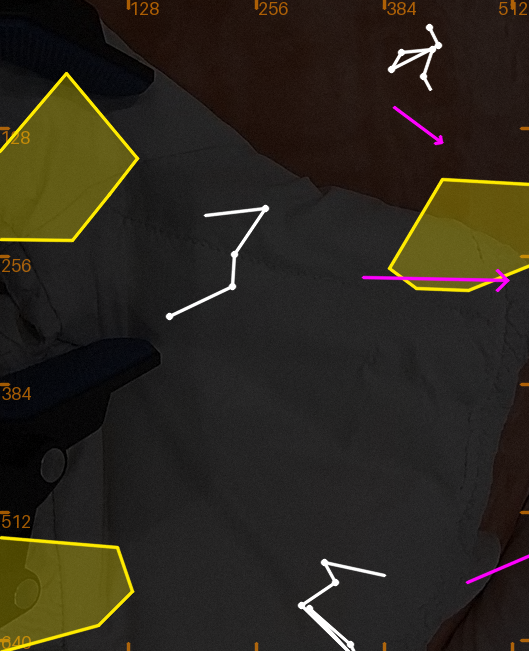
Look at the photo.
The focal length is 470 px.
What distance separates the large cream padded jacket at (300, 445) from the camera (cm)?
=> 13.2cm.
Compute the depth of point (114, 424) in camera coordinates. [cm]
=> 11.9cm.
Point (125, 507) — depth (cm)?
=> 11.6cm.
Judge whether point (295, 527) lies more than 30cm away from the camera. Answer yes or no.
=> No.
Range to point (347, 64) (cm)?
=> 15.0cm.
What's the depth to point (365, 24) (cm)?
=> 15.0cm.
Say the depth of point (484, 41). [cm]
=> 21.4cm.
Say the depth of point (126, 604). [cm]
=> 11.4cm.
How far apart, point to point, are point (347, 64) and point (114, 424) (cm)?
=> 14.1cm.
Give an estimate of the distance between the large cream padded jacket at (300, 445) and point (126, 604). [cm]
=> 6.9cm.
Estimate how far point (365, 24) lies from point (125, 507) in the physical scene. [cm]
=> 18.1cm.
